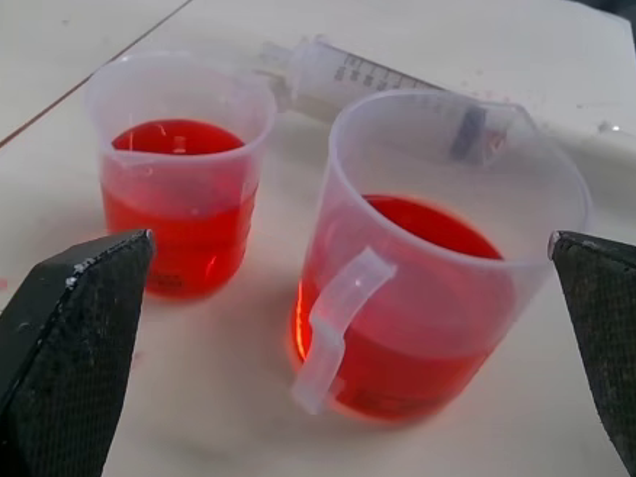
Of point (212, 10) and point (176, 303), the camera is closer to point (176, 303).
Point (21, 208) lies at roughly 28.0 centimeters from the camera.
From the camera's viewpoint, the closer of point (292, 454) and point (50, 203) is point (292, 454).
Point (450, 374) appears at a camera distance of 21.7 centimeters.
Point (440, 97) has a depth from the camera of 22.7 centimeters.
Taking depth into account, point (176, 303) and point (450, 374) are 12.4 centimeters apart.
